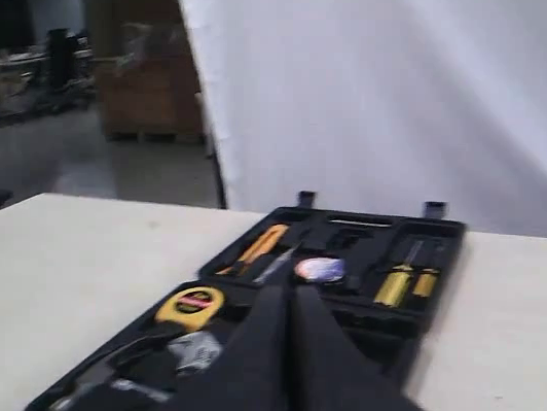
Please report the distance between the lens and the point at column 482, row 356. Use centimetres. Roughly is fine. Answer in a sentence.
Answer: The point at column 482, row 356 is at a depth of 44 centimetres.
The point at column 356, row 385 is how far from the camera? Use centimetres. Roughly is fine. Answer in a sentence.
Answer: The point at column 356, row 385 has a depth from the camera of 8 centimetres.
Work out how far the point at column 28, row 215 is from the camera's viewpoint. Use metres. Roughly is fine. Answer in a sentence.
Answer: The z-distance from the camera to the point at column 28, row 215 is 0.95 metres.
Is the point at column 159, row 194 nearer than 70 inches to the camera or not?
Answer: no
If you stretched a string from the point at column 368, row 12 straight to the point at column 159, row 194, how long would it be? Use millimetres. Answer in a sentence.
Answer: The Euclidean distance from the point at column 368, row 12 to the point at column 159, row 194 measures 2553 millimetres.
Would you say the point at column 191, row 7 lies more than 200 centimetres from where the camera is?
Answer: no
